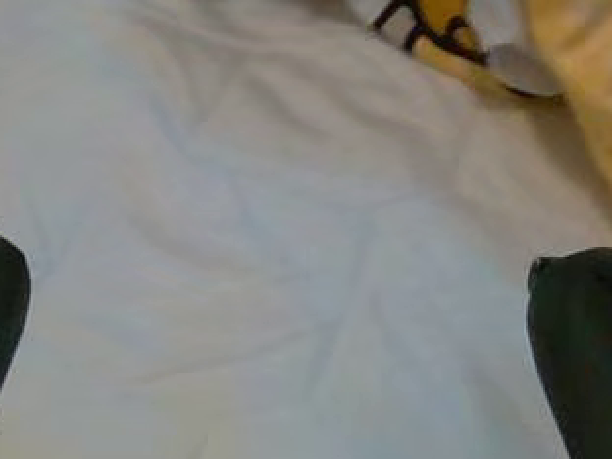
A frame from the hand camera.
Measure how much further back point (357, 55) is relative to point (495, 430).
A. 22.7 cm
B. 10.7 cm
B
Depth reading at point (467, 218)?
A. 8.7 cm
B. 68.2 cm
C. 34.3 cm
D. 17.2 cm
C
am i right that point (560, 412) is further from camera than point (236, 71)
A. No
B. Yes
A
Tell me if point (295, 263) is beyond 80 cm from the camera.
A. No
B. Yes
A
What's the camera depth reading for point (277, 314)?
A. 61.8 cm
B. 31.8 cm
B
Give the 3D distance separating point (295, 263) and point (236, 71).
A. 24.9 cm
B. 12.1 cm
B
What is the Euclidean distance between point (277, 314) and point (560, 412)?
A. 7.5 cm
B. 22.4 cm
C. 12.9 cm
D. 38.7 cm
B
